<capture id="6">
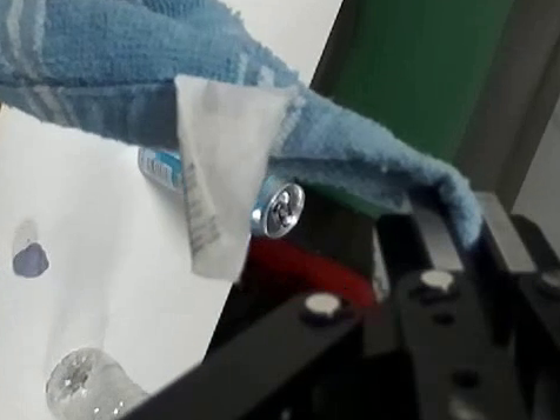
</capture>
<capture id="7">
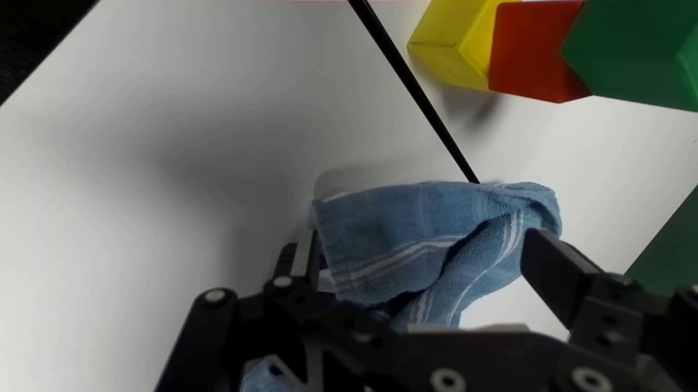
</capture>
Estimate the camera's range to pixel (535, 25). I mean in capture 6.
About 212.3 cm from the camera.
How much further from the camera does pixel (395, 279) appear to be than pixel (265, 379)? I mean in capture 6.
Pixel (395, 279) is farther by 3.9 cm.
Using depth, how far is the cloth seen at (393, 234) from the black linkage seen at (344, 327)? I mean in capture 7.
Best guess: 19.4 cm.
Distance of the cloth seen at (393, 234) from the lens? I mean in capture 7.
Estimated at 28.2 cm.
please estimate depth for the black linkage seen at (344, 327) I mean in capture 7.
That's 9.1 cm.
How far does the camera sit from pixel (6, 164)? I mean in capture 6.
Close to 69.9 cm.
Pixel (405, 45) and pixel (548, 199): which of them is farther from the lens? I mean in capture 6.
Pixel (548, 199) is deeper.
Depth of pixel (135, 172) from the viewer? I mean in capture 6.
Somewhere near 81.5 cm.
